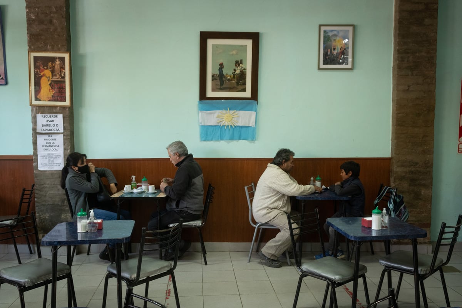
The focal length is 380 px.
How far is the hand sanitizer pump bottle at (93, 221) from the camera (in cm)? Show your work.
Edges: (93, 209), (91, 232)
Actual size ≈ 17.9 cm
Size in the image = √((93 - 91)² + (232 - 209)²) = 23 px
Depth = focal length × actual size / size in the image = 380 × 17.9 / 23 = 295.7 cm
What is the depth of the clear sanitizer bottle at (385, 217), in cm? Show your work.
Edges: (385, 207), (385, 227)
Actual size ≈ 17.0 cm
Size in the image = 227 - 207 = 20 px
Depth = focal length × actual size / size in the image = 380 × 17.0 / 20 = 323.0 cm
